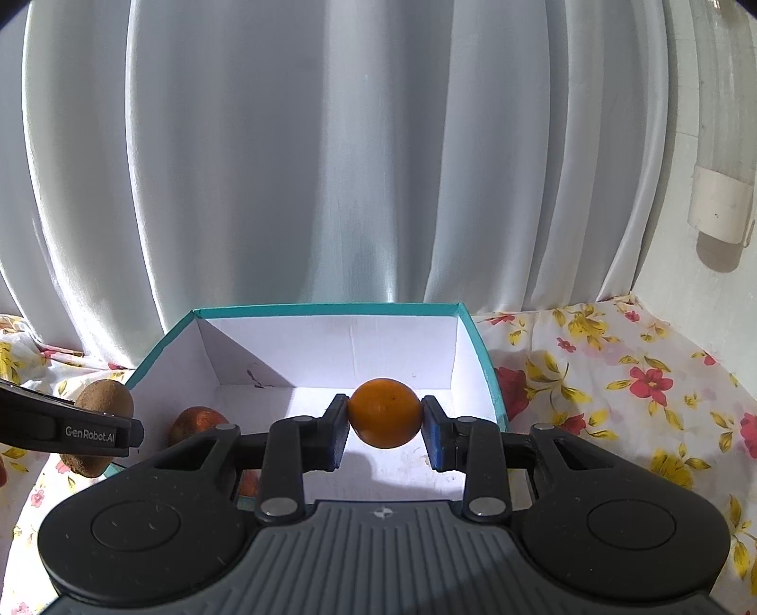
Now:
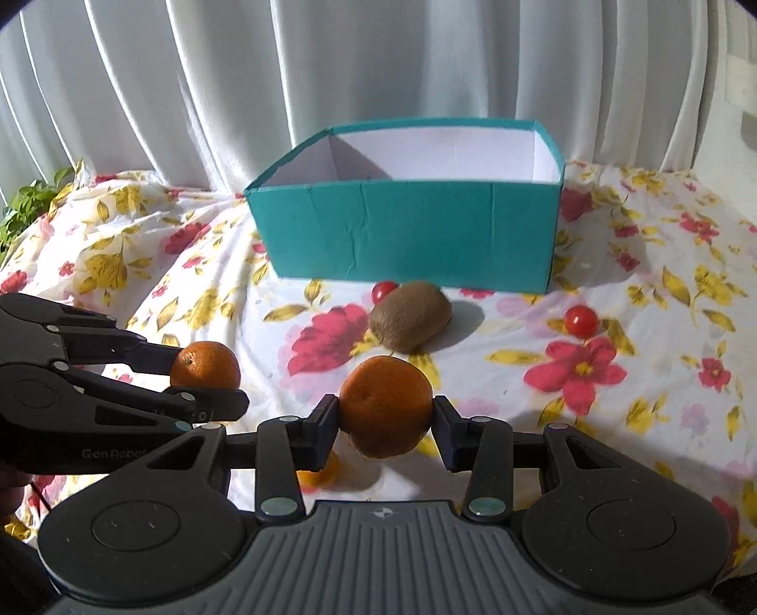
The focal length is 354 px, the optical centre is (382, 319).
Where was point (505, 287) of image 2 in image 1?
hidden
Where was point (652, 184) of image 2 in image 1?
[593, 330]
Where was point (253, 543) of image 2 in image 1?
on the gripper
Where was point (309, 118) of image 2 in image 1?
[177, 287]
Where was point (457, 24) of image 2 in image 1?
[361, 155]
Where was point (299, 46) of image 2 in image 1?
[160, 192]
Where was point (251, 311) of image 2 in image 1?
hidden
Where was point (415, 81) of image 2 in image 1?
[305, 236]
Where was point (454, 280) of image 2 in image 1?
hidden
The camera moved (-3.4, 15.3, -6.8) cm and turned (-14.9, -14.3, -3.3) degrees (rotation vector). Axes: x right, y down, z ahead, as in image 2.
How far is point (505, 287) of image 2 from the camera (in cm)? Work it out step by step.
In image 1: hidden, so can't triangulate
Estimated depth ≈ 30.6 cm
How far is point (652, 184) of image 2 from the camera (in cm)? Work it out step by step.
In image 1: (593, 330)
Lens distortion: too large to triangulate
Estimated depth ≈ 42.5 cm
